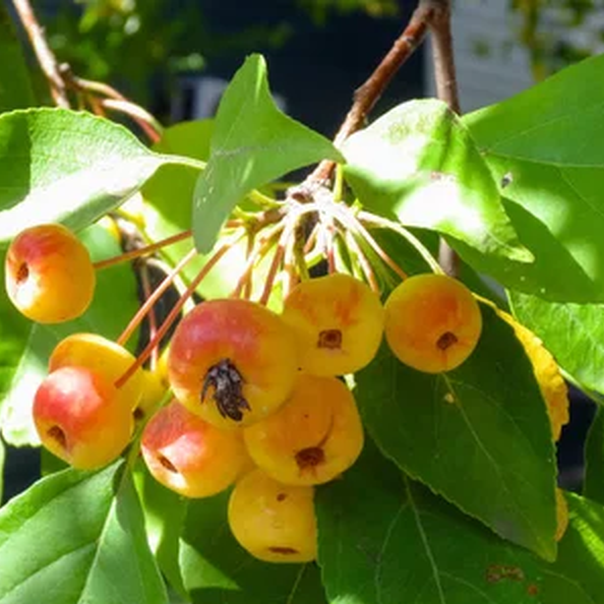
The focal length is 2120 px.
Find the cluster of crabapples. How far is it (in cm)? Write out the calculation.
Location: (234, 385)
Opposite edges: (43, 381), (458, 365)
Size in the image = sqrt((458 - 43)^2 + (381 - 365)^2) = 415 px
Actual size: about 7.1 cm
Distance = focal length * actual size / size in the image = 2120 * 7.1 / 415 = 36.3 cm
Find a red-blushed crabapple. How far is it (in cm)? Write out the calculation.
Location: (232, 363)
Opposite edges: (167, 363), (297, 363)
Size in the image = 297 - 167 = 130 px
Actual size: about 2.1 cm
Distance = focal length * actual size / size in the image = 2120 * 2.1 / 130 = 34.2 cm
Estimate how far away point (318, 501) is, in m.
0.374
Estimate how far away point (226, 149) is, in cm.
33.8
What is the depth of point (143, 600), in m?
0.385
